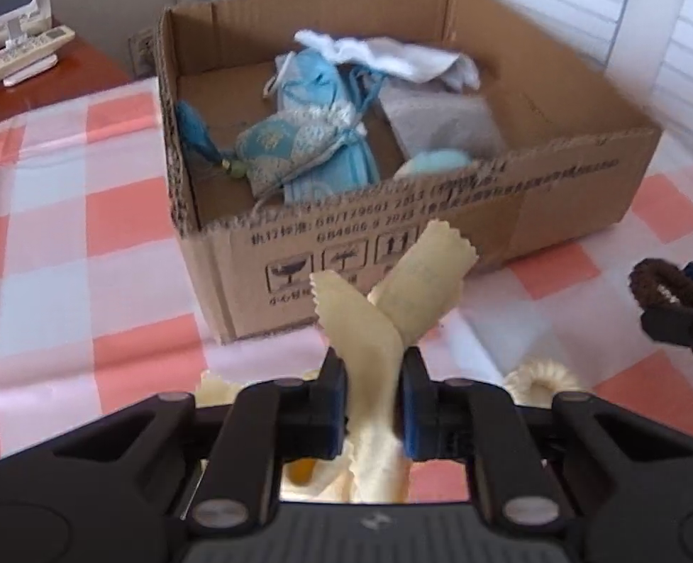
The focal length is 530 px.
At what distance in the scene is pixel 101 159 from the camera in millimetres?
334

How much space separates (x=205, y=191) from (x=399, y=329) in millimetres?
180

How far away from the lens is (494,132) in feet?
1.002

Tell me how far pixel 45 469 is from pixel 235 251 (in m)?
0.137

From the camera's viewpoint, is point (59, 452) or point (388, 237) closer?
point (59, 452)

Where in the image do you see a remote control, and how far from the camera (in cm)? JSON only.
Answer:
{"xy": [24, 58], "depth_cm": 50.6}

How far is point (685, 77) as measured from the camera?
0.390 meters

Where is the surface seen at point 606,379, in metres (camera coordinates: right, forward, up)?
(0.129, 0.239, -0.052)

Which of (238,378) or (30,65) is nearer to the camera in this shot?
(238,378)

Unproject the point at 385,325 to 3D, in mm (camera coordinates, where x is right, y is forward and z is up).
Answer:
(10, 141, -12)

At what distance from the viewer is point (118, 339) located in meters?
0.247

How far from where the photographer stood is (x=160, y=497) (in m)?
0.074

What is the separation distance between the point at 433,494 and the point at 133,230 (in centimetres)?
21.8

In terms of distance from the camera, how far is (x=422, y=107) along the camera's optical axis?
297 mm

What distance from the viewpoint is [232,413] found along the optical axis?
0.091 metres

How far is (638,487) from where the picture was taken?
0.061 metres

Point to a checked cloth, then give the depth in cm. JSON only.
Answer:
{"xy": [49, 239], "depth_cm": 28.5}

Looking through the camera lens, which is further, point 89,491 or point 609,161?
point 609,161

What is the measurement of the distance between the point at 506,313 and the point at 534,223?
0.049 metres
